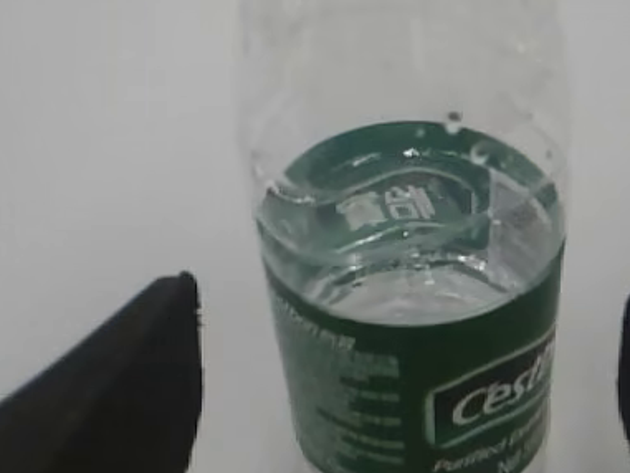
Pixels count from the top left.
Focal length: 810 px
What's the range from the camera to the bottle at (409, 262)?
roughly 13.7 centimetres
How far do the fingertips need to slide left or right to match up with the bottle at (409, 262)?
right 0.1 centimetres
